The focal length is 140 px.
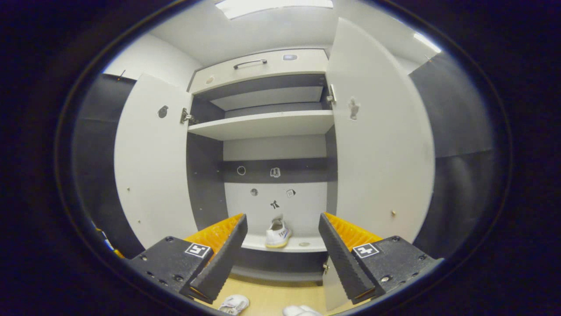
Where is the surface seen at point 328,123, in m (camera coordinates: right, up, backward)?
(0.158, 0.139, -0.429)

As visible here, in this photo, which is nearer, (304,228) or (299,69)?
(299,69)

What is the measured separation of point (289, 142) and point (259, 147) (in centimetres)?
14.1

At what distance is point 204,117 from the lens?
477 mm

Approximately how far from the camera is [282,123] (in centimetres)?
42.8

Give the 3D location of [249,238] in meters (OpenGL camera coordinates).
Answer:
(-0.121, -0.333, -0.445)

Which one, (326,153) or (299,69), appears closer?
(299,69)

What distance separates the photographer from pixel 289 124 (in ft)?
1.413

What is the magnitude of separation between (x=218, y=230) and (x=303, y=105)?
648 millimetres

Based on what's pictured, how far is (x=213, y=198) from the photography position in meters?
0.545

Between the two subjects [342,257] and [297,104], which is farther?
[297,104]

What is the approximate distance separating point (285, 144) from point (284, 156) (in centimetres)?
6.4

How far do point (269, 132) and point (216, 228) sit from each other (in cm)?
48.2

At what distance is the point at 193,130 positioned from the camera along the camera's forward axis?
0.400 meters

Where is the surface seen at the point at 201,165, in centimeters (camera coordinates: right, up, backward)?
(-31.2, -1.8, -48.5)

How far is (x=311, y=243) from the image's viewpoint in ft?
1.333

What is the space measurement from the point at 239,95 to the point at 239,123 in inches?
7.57

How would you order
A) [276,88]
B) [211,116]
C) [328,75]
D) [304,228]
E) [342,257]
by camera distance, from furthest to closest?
1. [304,228]
2. [211,116]
3. [276,88]
4. [328,75]
5. [342,257]

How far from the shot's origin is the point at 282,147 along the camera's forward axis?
636 millimetres

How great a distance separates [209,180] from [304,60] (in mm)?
624

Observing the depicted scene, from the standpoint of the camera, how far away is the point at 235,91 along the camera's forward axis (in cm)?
43.5

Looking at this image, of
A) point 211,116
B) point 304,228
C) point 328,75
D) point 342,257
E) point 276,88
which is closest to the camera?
point 342,257

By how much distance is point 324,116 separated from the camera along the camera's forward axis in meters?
0.354
